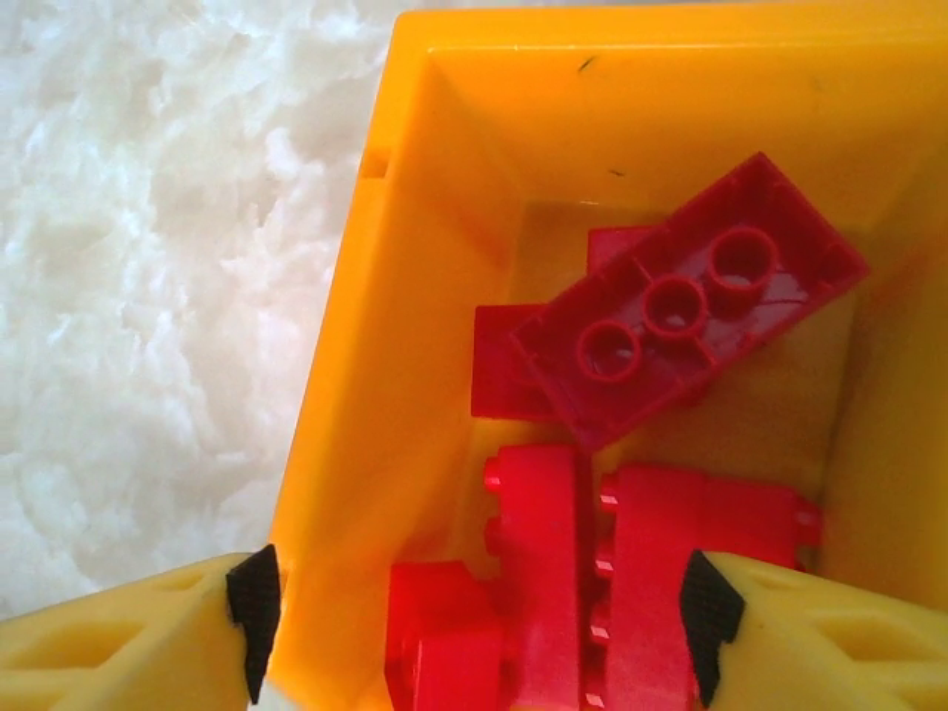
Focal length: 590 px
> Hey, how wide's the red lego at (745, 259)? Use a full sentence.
The estimated width of the red lego at (745, 259) is 3.1 cm.
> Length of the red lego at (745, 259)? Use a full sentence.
Tip to tip, the red lego at (745, 259) measures about 6.3 cm.
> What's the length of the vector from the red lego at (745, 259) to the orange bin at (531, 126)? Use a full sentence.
A string stretched from the red lego at (745, 259) to the orange bin at (531, 126) would measure 6.5 cm.
